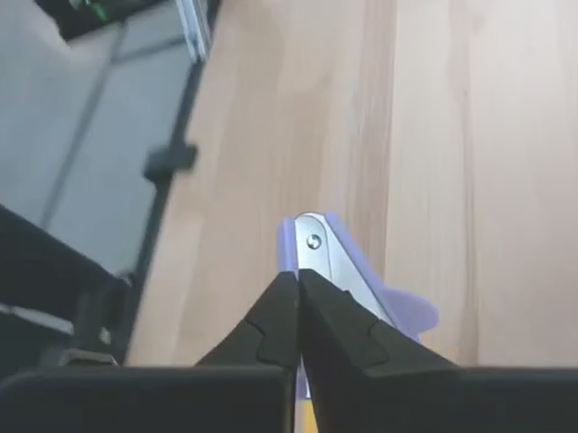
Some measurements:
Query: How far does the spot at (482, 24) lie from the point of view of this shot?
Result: 0.258 m
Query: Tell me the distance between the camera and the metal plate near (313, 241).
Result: 0.123 m
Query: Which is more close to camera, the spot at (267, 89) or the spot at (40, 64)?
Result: the spot at (267, 89)
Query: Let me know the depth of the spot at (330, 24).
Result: 0.316 m
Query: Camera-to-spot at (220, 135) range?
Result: 0.322 m
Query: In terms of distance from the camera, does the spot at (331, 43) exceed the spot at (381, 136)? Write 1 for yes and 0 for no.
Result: 1
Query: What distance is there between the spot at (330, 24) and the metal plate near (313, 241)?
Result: 0.254 m
